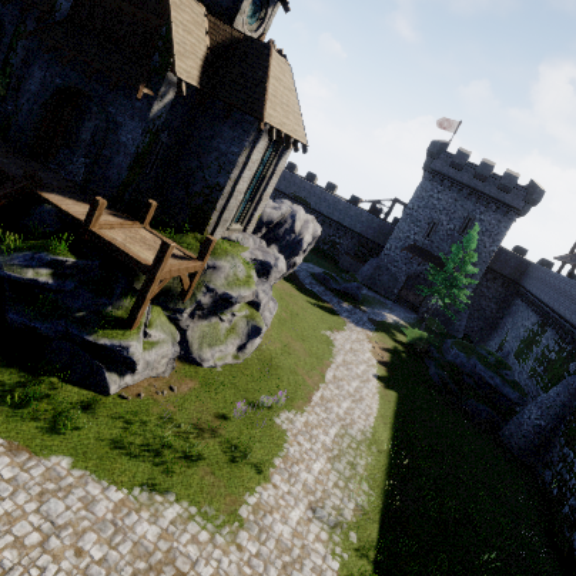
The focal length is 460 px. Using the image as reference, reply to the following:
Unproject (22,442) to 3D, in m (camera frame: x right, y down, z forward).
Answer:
(-6.63, 3.76, 11.92)

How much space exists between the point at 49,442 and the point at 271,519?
638cm

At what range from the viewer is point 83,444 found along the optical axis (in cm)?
1281

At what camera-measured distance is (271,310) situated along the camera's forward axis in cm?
2486

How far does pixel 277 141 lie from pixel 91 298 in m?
12.1

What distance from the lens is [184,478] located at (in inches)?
532

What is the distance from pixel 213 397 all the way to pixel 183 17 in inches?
581

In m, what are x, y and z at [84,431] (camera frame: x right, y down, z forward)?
(-5.62, 3.86, 13.20)

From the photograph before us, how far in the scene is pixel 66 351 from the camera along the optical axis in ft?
47.1

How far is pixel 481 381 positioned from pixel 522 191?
902 inches

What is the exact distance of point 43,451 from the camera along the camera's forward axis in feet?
39.4

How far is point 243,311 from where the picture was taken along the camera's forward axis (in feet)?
67.9

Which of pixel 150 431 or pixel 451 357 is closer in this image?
pixel 150 431

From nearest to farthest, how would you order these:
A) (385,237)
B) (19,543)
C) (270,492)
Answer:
1. (19,543)
2. (270,492)
3. (385,237)

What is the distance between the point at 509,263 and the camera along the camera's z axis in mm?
48500

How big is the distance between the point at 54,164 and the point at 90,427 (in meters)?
13.4

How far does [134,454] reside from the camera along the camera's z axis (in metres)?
13.4

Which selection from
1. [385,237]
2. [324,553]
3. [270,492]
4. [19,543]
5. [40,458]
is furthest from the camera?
[385,237]

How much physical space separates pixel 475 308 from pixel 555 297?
15.2m

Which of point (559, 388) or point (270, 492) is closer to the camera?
point (270, 492)

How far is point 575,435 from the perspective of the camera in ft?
81.0

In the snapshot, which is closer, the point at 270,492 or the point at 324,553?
the point at 324,553

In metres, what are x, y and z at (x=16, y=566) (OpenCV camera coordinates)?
(-5.23, 5.27, 9.53)
